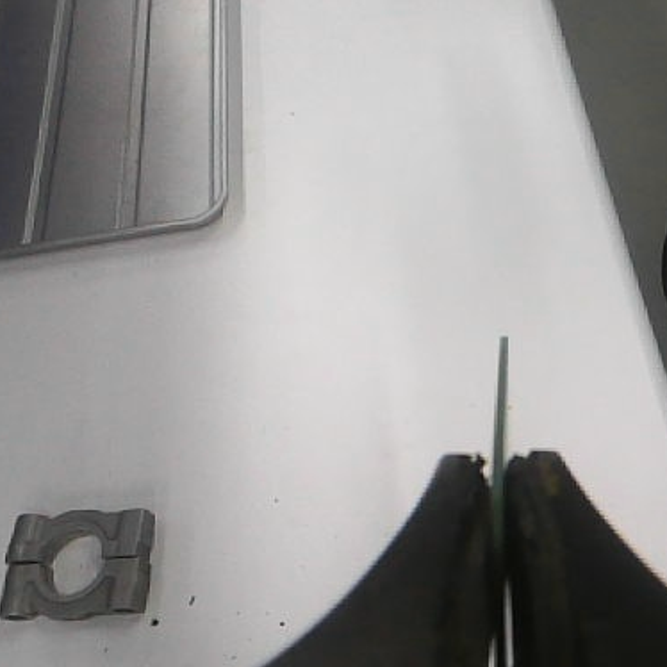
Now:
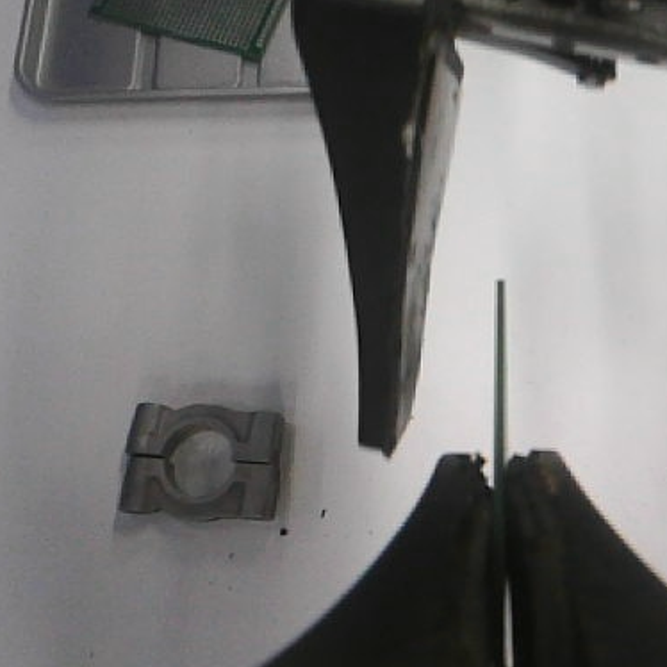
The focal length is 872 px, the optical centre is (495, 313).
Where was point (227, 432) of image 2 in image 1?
[98, 533]
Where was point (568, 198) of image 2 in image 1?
[413, 287]
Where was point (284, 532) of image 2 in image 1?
[155, 622]
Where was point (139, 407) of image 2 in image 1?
[19, 519]
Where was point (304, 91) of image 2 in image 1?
[175, 225]
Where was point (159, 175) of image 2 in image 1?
[45, 315]
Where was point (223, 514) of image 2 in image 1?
[93, 609]
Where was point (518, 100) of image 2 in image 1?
[366, 210]
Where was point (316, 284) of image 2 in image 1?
[186, 391]
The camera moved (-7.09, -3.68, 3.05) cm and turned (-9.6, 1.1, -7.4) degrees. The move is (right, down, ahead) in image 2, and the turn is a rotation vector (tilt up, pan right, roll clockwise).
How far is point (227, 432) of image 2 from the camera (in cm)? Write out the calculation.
In image 1: (98, 533)
Lens distortion: small
With the camera's turn undone = (98, 533) rotated by (9.6, -1.1, 7.4) degrees = (71, 331)
Disparity in x = 71 - 227 = -156 px
Pixels from centre = 71 - 495 = -424 px
Depth = (focal length × move right - pixels from centre × move ahead) / disparity = (872 × (-7.09) - (-424) × 3.05) / (-156) = (-6182.48 - (-1293.2)) / (-156) = -4889.28 / (-156) = 31.3 cm
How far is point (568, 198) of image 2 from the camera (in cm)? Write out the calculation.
In image 1: (413, 287)
Lens distortion: small
With the camera's turn undone = (413, 287) rotated by (9.6, -1.1, 7.4) degrees = (408, 127)
Disparity in x = 408 - 568 = -160 px
Pixels from centre = 408 - 495 = -87 px
Depth = (focal length × move right - pixels from centre × move ahead) / disparity = (872 × (-7.09) - (-87) × 3.05) / (-160) = (-6182.48 - (-265.35)) / (-160) = -5917.13 / (-160) = 37.0 cm
